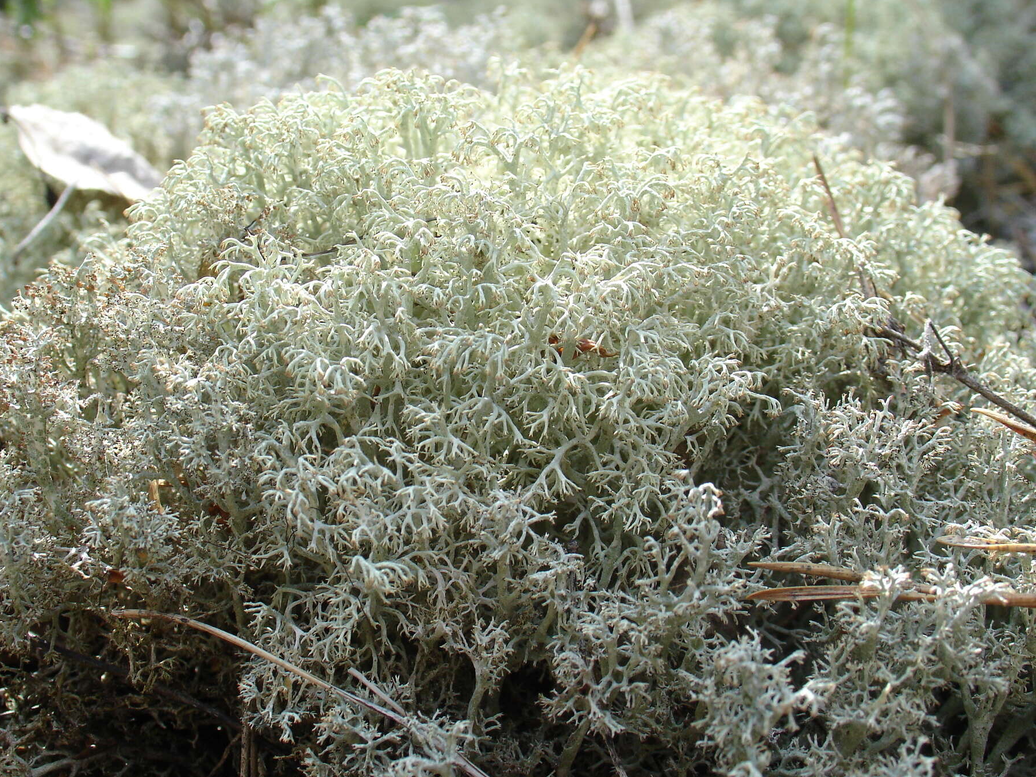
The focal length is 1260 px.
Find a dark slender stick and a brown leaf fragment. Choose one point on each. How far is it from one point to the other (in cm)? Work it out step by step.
Dark slender stick: pixel (829, 197), depth ~ 18.8 cm
Brown leaf fragment: pixel (82, 152), depth ~ 23.0 cm
Gap in the image plane ~ 12.5 cm
Depth gap = 23.0 - 18.8 = 4.2 cm
Distance = sqrt(gap in the image plane**2 + depth gap**2) = sqrt(12.5**2 + 4.2**2) = 13.2 cm
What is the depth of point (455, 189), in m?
0.168
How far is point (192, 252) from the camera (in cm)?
17.6
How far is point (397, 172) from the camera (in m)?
0.175
